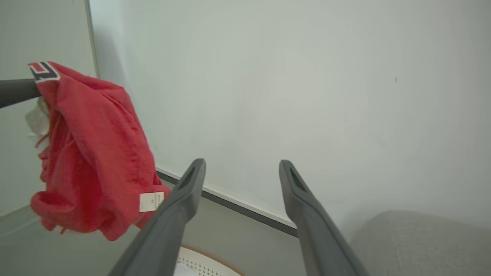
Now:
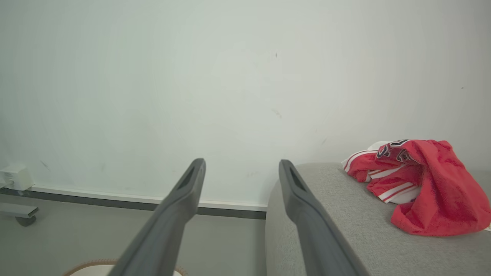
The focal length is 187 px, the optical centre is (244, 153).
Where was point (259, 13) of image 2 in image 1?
[391, 34]
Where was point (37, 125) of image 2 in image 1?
[162, 121]
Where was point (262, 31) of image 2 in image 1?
[392, 53]
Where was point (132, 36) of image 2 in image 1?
[251, 55]
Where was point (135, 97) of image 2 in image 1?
[242, 109]
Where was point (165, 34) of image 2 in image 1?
[282, 54]
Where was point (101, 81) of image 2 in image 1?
[217, 92]
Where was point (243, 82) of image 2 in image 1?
[355, 106]
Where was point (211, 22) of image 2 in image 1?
[332, 43]
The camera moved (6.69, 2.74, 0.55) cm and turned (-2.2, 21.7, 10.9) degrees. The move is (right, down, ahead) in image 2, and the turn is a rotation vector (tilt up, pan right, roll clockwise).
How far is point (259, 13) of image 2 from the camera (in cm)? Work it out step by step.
Match in image 1: (391, 34)
Lens distortion: too large to triangulate
Depth by eye ≈ 46.8 cm
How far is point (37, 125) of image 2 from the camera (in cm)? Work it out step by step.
Match in image 1: (162, 121)
Lens distortion: too large to triangulate
Depth by eye ≈ 64.5 cm
